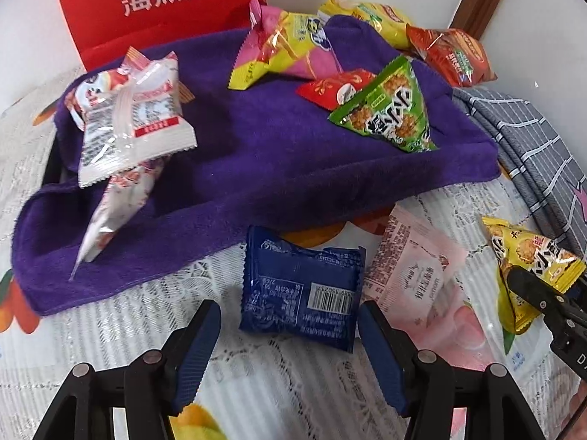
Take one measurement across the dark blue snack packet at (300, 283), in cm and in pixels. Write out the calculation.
True size: about 4.1 cm
Edge pixels: (291, 332), (308, 249)
Apparent size = sqrt((308 - 291)^2 + (332 - 249)^2) = 85 px
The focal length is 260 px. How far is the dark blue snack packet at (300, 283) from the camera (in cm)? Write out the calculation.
Depth = focal length * true size / apparent size = 260 * 4.1 / 85 = 12.5 cm
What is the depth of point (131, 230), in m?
0.101
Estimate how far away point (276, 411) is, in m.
0.108
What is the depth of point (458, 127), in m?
0.180
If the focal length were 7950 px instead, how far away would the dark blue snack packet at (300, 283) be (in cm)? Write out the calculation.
Depth = focal length * true size / apparent size = 7950 * 4.1 / 85 = 383.5 cm
